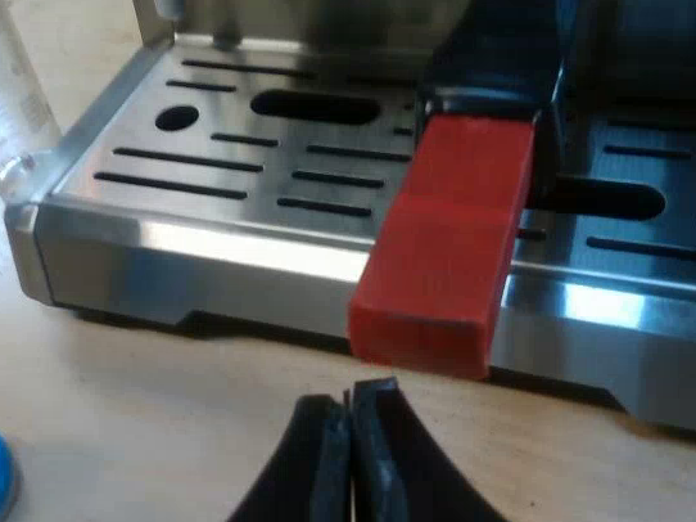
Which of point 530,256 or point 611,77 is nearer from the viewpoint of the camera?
point 530,256

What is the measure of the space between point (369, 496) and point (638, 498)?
192mm

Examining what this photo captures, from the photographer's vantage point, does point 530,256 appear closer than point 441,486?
No

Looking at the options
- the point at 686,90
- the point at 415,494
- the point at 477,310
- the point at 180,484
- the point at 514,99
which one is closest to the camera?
the point at 415,494

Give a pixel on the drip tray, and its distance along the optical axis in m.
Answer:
(215, 247), 0.281 m

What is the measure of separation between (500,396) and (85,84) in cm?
31.7

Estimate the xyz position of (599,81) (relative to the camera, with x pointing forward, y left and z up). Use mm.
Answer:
(312, -99, 70)

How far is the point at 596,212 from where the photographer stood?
27.3 centimetres

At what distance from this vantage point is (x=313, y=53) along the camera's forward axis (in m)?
0.353

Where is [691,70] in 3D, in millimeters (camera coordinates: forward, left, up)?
(305, -131, 73)

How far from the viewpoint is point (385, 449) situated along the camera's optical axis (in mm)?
93

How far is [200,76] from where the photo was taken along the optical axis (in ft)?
1.152

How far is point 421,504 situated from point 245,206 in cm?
21.8

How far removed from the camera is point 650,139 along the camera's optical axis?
28.5cm

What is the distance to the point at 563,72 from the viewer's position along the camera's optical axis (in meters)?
0.148

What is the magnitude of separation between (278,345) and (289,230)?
5.8cm

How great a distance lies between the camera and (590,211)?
0.274 m

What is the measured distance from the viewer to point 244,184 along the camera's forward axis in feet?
0.975
